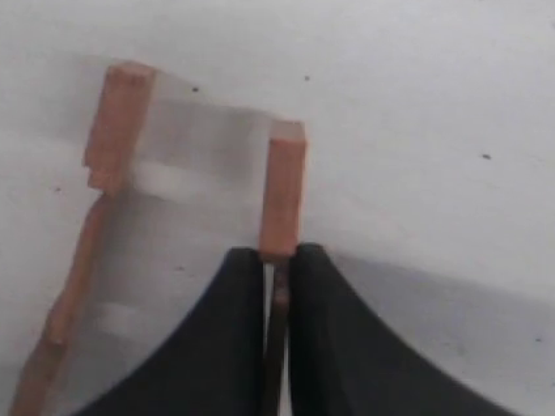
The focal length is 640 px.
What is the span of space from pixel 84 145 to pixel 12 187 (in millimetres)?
17

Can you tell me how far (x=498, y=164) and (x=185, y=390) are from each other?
9.7 centimetres

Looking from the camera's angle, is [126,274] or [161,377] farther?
[126,274]

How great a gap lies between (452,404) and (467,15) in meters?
0.090

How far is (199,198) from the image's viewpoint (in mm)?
138

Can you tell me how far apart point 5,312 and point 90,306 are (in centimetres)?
1.8

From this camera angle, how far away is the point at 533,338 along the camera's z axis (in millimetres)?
156

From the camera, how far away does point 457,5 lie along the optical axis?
13.2cm

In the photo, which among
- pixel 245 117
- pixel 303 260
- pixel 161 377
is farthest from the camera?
pixel 245 117

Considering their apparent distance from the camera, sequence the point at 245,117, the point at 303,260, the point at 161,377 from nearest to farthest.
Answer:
the point at 161,377 < the point at 303,260 < the point at 245,117

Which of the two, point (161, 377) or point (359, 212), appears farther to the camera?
point (359, 212)

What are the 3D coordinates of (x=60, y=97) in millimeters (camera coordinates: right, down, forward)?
(-44, -22, 128)

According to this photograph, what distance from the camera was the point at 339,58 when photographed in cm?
13.2

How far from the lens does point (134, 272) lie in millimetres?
141

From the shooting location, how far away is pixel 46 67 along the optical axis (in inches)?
4.97

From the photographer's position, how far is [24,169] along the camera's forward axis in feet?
0.432

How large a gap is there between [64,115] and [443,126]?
0.079 m

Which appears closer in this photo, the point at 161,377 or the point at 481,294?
the point at 161,377

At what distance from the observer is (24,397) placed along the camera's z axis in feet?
0.477

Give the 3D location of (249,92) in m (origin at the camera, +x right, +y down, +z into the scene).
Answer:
(-0.006, -0.024, 0.132)

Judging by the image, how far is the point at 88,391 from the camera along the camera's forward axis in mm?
147

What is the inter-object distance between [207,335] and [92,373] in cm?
7.2

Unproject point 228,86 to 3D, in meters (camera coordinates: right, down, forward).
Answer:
(-0.010, -0.025, 0.131)
